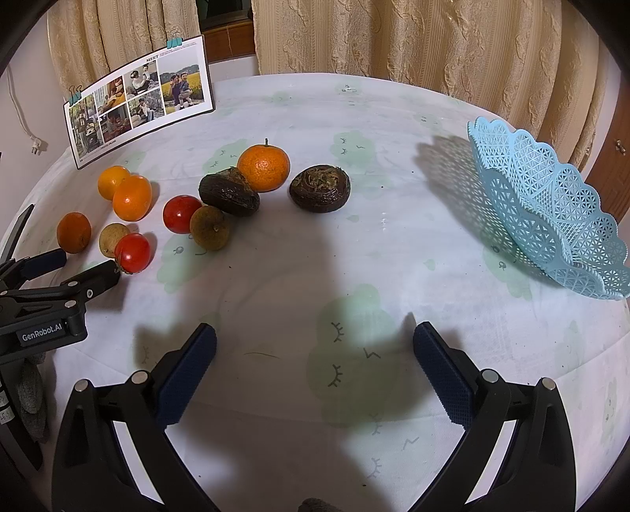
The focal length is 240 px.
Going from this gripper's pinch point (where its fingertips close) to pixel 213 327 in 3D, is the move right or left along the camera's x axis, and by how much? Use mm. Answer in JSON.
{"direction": "left", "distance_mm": 48}

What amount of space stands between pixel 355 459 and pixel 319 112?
33.8 centimetres

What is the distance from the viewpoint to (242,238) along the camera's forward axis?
0.150 meters

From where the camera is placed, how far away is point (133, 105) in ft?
0.831

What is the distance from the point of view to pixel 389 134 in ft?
0.773

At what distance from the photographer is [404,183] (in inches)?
7.15

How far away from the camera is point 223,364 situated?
4.10 inches

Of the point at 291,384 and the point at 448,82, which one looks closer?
the point at 291,384

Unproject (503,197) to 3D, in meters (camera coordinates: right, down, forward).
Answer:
(0.118, -0.037, 0.112)

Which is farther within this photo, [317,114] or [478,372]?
[317,114]

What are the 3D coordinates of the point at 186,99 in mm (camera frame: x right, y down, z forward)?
(-198, -251, 283)

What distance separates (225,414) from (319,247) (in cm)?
10.6

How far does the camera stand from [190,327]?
11.5 cm

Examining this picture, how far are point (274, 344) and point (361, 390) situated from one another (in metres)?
0.047

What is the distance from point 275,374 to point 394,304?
0.070 m

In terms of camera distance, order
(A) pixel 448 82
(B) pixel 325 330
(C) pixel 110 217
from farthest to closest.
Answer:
(A) pixel 448 82
(C) pixel 110 217
(B) pixel 325 330

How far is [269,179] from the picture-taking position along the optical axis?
0.531 ft

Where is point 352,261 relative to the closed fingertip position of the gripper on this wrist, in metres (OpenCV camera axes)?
(0.022, -0.035, 0.008)

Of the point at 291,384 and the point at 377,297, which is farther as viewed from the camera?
the point at 377,297

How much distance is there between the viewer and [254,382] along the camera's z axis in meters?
0.100

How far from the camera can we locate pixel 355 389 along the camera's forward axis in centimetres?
9.7

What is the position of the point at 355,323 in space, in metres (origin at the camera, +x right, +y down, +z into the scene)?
(0.021, 0.032, 0.116)

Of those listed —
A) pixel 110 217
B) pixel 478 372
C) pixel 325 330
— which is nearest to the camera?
pixel 478 372

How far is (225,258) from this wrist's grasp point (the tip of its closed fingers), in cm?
6.6

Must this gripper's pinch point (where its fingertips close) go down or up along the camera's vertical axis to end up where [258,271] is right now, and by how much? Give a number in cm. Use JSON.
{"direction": "up", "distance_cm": 2.9}

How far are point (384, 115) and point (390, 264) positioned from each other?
23.9 centimetres
